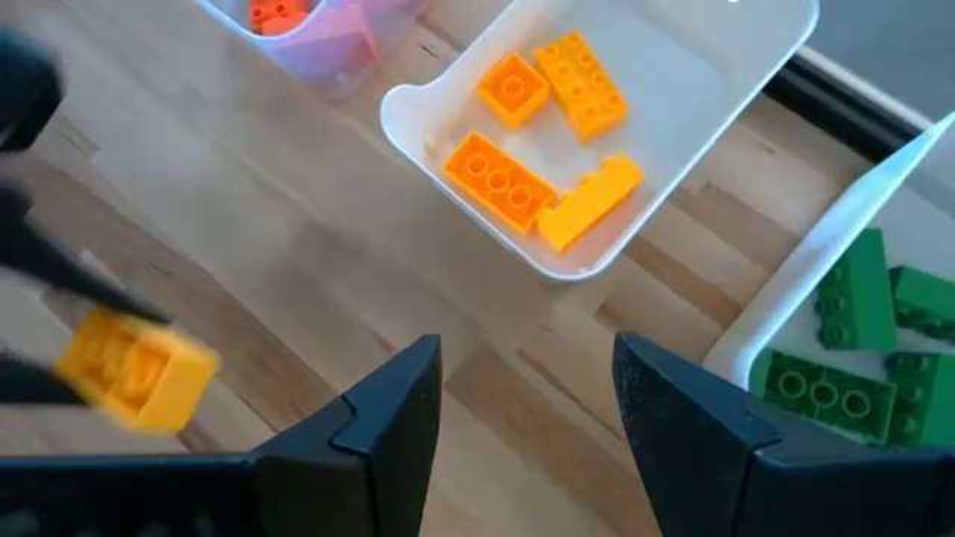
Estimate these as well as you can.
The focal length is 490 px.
Sideways adjustment for the green studded block at pixel (x=922, y=293)?
(A) left 9 inches (B) right 9 inches
-> B
3.2 inches forward along the gripper axis — would that still leave it short of the orange-yellow block at pixel (x=515, y=194)?
(A) No (B) Yes
-> B
How far forward of the tool tip is the green studded block at pixel (x=922, y=293), along the tool axis?
(A) 9 inches (B) 5 inches
-> B
